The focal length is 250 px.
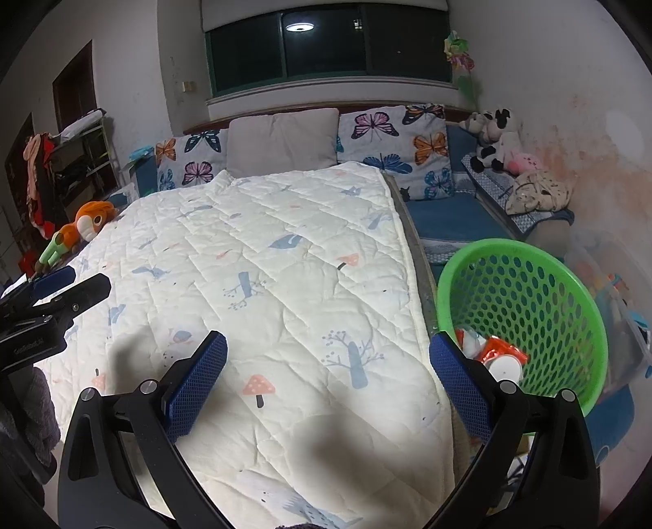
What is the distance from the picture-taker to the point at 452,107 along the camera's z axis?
1508 mm

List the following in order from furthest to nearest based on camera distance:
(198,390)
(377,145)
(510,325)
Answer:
(377,145) > (510,325) > (198,390)

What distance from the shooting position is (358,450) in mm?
141

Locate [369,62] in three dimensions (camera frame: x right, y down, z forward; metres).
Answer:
(0.328, -1.585, 1.498)

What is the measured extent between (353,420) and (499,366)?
24.0 cm

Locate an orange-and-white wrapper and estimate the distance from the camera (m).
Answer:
[499,350], 0.337 m

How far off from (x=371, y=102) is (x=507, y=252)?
164.4 centimetres

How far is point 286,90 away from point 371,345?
202.0cm

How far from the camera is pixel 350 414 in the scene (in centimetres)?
16.5

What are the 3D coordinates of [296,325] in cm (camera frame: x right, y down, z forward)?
(-3.0, 6.1, 23.8)

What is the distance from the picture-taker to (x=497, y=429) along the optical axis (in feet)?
0.14

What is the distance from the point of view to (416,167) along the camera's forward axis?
1.07 m

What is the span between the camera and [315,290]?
27.4 centimetres

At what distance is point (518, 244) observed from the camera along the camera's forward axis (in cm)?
29.0

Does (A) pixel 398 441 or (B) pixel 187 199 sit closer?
(A) pixel 398 441

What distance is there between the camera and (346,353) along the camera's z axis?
208mm

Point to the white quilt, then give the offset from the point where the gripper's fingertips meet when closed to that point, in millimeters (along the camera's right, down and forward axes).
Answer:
[285,265], offset (-54, -33, 183)

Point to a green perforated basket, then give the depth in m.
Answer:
(530, 293), 0.304 m

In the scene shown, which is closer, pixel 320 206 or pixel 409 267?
pixel 409 267

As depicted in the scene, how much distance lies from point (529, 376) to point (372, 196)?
442 mm
